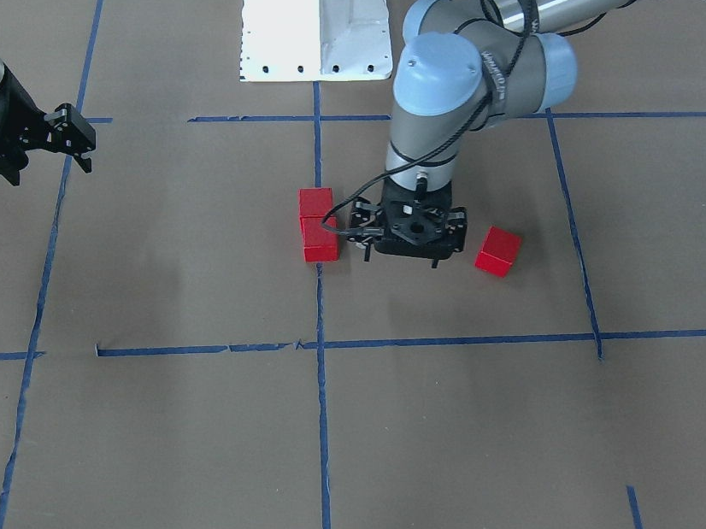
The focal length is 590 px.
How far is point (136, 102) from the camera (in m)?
0.996
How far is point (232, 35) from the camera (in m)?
1.065
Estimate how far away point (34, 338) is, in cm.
82.0
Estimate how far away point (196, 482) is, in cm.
75.3
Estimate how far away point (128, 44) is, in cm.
104.2
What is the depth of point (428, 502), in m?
0.755
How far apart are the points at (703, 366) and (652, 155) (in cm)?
36.9
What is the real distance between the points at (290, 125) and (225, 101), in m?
0.123
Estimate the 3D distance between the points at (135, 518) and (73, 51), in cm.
78.5
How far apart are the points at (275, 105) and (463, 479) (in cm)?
66.5
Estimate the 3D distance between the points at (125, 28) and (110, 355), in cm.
61.1
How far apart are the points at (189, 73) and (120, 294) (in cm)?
41.7
